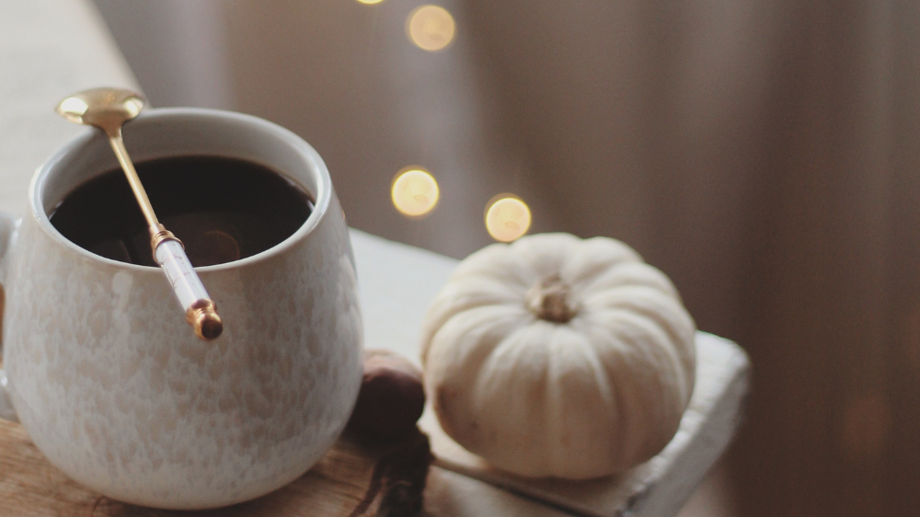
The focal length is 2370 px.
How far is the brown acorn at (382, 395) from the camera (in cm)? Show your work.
Edges: (399, 355), (379, 441)
Physical size ~ 2.7 cm
Size in the image = sqrt((399 - 379)**2 + (441 - 355)**2) = 88 px
Depth = focal length * physical size / size in the image = 2370 * 2.7 / 88 = 72.7 cm
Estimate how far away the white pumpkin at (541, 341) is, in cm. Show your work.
Edges: (420, 355), (695, 355)
Physical size ~ 8.4 cm
Size in the image = 695 - 420 = 275 px
Depth = focal length * physical size / size in the image = 2370 * 8.4 / 275 = 72.4 cm
